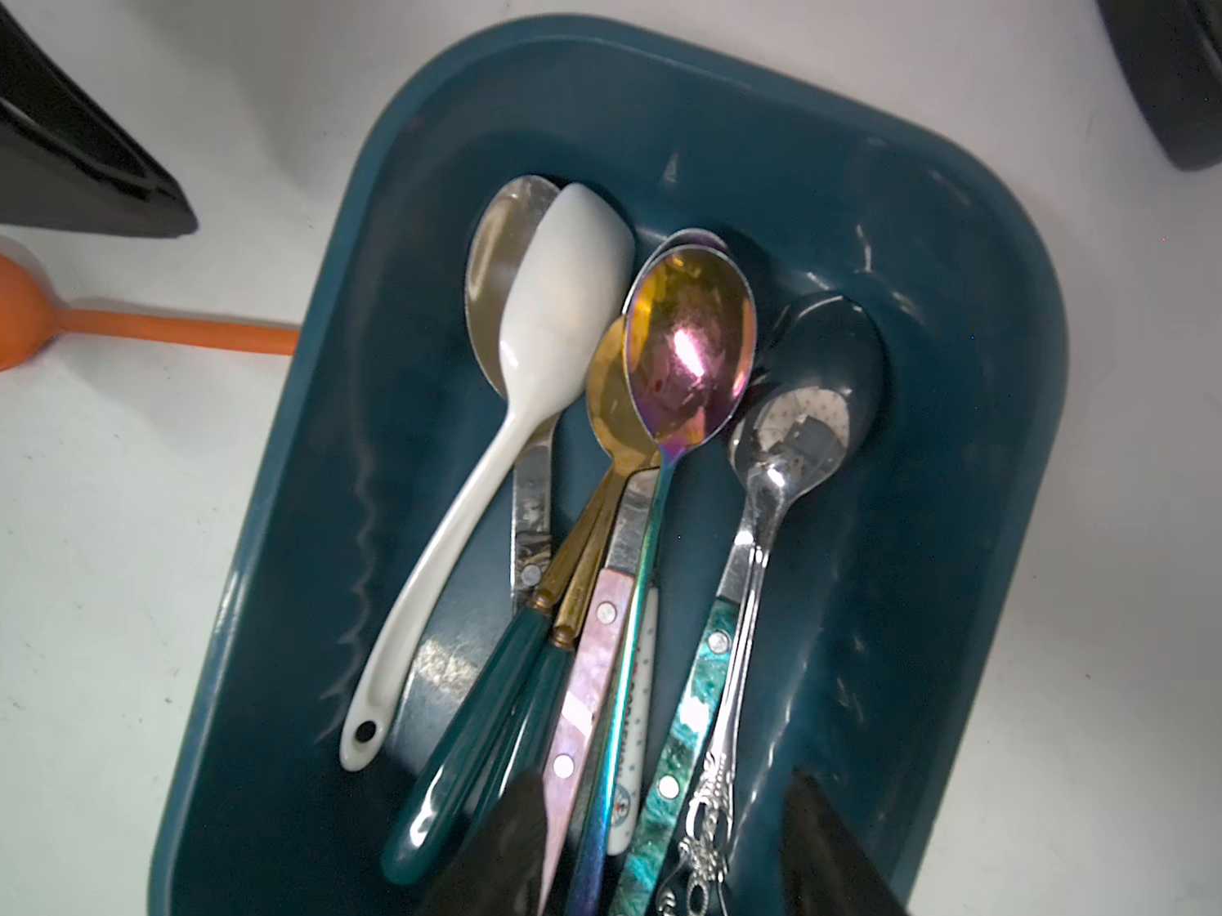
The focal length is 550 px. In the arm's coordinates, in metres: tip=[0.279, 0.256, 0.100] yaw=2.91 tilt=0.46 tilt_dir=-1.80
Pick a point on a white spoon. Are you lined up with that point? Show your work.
White spoon: at (568, 291)
Spot straight below the gripper: (647, 656)
Error right in the picture ≈ -0.024 m
Error up in the picture ≈ 0.103 m
Picture right, in the arm's axes = (cos(yaw), sin(yaw)) = (cos(2.91), sin(2.91)) = (-0.973, 0.230)
Picture up, in the arm's axes = (-sin(yaw), cos(yaw)) = (-0.230, -0.973)
Move = error right × picture right + error up × picture up = -0.024 × (-0.973, 0.230) + 0.103 × (-0.230, -0.973) = (0.000, -0.106) m
New position = tip + move = (0.279, 0.256) + (0.000, -0.106) = (0.279, 0.150) m
Distance to move = √(0.000² + (-0.106)²) = 0.106 m
Lined up (within 0.02 m)? 0.106 ≥ 0.02, so no
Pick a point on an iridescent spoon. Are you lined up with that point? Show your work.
Iridescent spoon: at (693, 308)
Spot straight below the gripper: (647, 656)
Error right in the picture ≈ 0.012 m
Error up in the picture ≈ 0.099 m
Picture right, in the arm's axes = (cos(yaw), sin(yaw)) = (cos(2.91), sin(2.91)) = (-0.973, 0.230)
Picture up, in the arm's axes = (-sin(yaw), cos(yaw)) = (-0.230, -0.973)
Move = error right × picture right + error up × picture up = 0.012 × (-0.973, 0.230) + 0.099 × (-0.230, -0.973) = (-0.034, -0.094) m
New position = tip + move = (0.279, 0.256) + (-0.034, -0.094) = (0.245, 0.162) m
Distance to move = √((-0.034)² + (-0.094)²) = 0.100 m
Lined up (within 0.02 m)? 0.100 ≥ 0.02, so no
